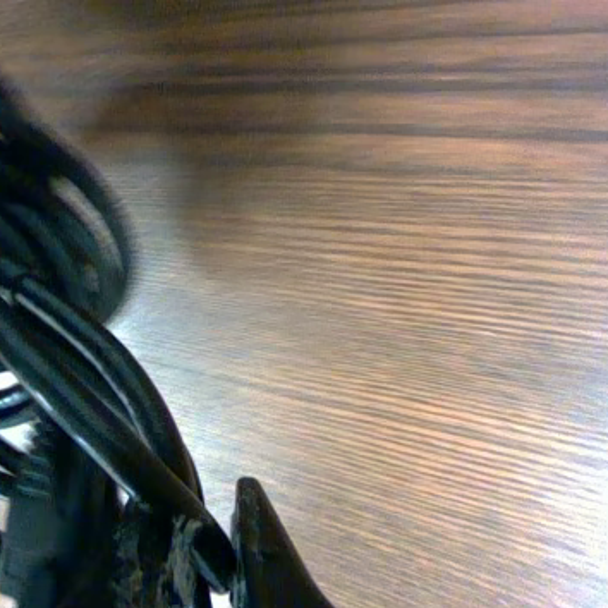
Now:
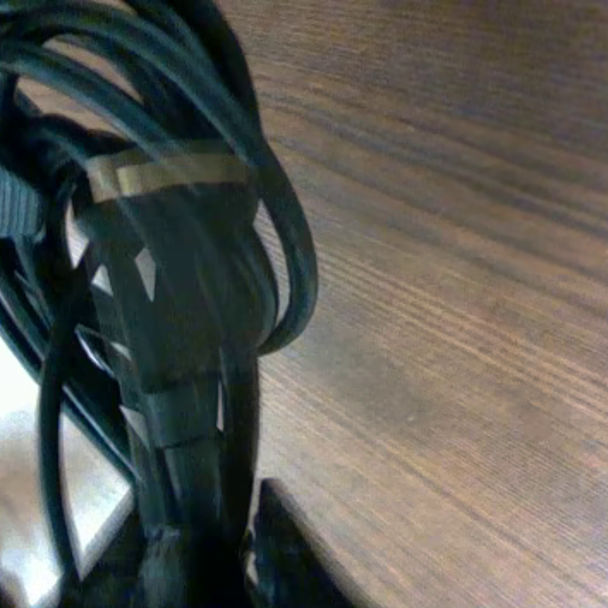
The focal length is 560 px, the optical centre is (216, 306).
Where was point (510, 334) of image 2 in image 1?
[259, 215]
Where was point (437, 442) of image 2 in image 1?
[250, 345]
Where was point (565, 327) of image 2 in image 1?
[297, 188]
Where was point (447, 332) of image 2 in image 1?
[211, 239]
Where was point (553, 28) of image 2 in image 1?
out of view
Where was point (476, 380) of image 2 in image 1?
[253, 272]
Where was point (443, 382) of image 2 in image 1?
[229, 287]
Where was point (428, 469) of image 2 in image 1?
[255, 374]
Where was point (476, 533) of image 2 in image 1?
[316, 412]
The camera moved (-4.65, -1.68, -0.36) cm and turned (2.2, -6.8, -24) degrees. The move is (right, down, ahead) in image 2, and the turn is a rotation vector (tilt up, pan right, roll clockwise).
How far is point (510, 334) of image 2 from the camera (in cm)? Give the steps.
Same point in image 1: (259, 215)
Lens distortion: small
With the camera's turn undone = (259, 215) rotated by (-2.2, 6.8, 24) degrees = (354, 274)
Parallax in x = 354 − 510 = -156 px
Pixels from centre = 354 − 216 = 138 px
Depth = (focal length × move right − pixels from centre × move ahead) / parallax = (560 × (-4.65) − 138 × (-0.36)) / (-156) = (-2604 − (-49.68)) / (-156) = -2554.32 / (-156) = 16.4 cm
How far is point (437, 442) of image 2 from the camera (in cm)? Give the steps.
Same point in image 1: (250, 345)
Lens distortion: small
With the camera's turn undone = (250, 345) rotated by (-2.2, 6.8, 24) degrees = (292, 391)
Parallax in x = 292 − 437 = -145 px
Pixels from centre = 292 − 216 = 76 px
Depth = (focal length × move right − pixels from centre × move ahead) / parallax = (560 × (-4.65) − 76 × (-0.36)) / (-145) = (-2604 − (-27.36)) / (-145) = -2576.64 / (-145) = 17.8 cm
